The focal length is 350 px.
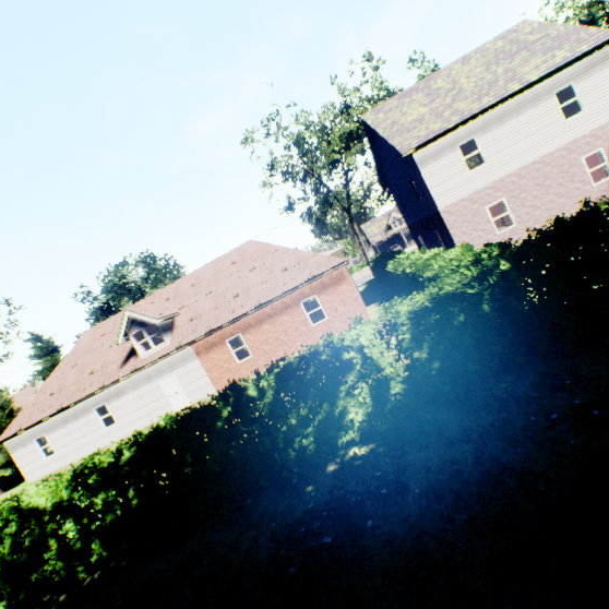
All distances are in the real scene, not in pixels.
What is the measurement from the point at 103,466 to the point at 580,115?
77.9 feet

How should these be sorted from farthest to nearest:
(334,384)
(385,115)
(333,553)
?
1. (385,115)
2. (334,384)
3. (333,553)

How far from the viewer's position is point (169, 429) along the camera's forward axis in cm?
696

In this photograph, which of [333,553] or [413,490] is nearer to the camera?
[333,553]

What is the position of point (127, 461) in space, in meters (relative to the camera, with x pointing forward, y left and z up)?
(7.04, 3.54, -3.13)

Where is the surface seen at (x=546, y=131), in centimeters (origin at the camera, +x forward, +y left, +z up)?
(1723, -1208, 864)

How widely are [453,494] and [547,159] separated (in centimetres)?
1901

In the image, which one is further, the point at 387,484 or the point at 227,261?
the point at 227,261

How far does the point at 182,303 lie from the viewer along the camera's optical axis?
23723mm

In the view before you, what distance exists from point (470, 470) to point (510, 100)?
19221 millimetres

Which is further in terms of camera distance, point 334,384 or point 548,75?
point 548,75

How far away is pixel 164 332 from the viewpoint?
21526 mm

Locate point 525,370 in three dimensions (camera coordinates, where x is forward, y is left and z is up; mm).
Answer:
(6746, -4322, -1294)

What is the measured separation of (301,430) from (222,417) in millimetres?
1615

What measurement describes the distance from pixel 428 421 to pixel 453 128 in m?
16.1

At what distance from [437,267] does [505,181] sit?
11.7 meters

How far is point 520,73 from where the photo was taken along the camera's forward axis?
17690 mm

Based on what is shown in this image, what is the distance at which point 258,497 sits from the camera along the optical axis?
7318 millimetres

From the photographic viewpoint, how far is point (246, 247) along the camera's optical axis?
24.6 metres

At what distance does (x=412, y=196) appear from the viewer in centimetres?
2225

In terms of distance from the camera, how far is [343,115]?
3444 cm

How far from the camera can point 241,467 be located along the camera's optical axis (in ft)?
23.3

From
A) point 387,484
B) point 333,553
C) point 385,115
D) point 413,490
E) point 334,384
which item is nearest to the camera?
point 333,553
